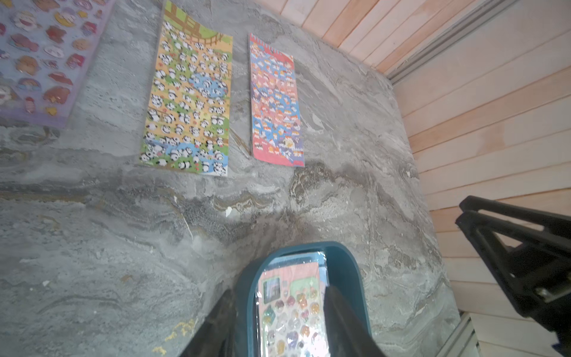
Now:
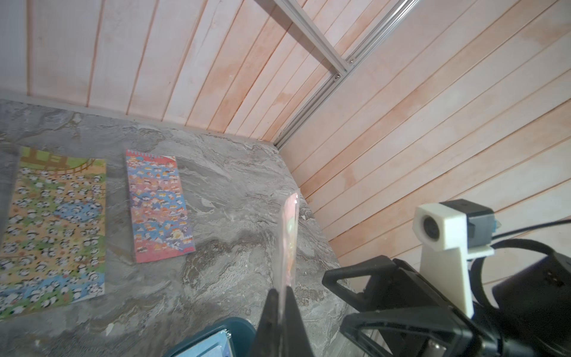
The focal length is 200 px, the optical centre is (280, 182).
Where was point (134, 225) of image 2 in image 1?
[253, 119]
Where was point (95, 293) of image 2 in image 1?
[220, 172]
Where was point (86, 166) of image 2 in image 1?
[215, 40]
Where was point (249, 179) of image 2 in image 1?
[359, 109]
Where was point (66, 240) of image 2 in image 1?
[197, 111]
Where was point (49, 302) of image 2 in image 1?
[184, 165]
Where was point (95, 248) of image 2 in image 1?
[221, 129]
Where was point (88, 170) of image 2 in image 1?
[217, 45]
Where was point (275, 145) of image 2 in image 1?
[389, 78]
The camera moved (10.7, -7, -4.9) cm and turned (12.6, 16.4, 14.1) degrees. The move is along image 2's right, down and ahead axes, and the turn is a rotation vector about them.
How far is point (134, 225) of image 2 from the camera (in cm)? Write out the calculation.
Same point in image 1: (253, 119)
Lens distortion: small
With the camera's turn undone = (253, 119) rotated by (-12.6, -16.4, -14.1) degrees = (183, 177)
Disparity in x = 183 - 134 = 49 px
Pixels from centre = 183 - 280 = -97 px
Depth = (focal length × move right - pixels from centre × move ahead) / disparity = (200 × 10.7 - (-97) × (-4.9)) / 49 = (2140 - 475.3) / 49 = 1664.7 / 49 = 34.0 cm
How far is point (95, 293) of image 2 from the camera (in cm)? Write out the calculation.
Same point in image 1: (220, 172)
Lens distortion: small, but non-square pixels can throw off triangulation
Depth ≈ 26.3 cm
